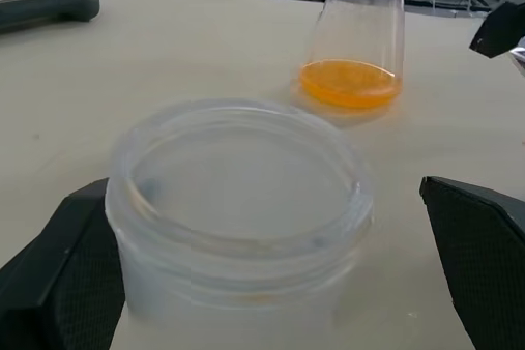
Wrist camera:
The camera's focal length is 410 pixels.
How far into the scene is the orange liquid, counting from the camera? 14.5 inches.
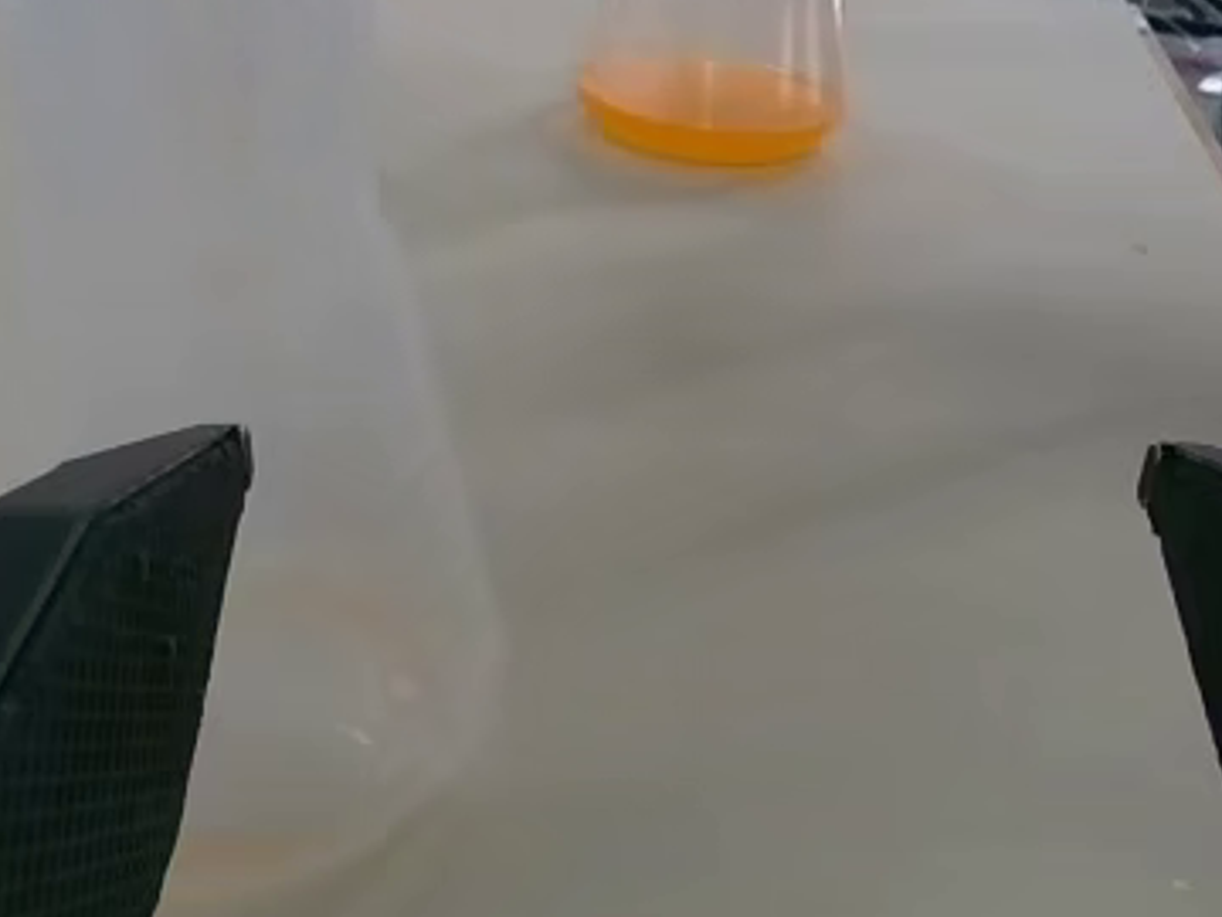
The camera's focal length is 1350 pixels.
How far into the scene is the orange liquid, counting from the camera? 17.9 inches.
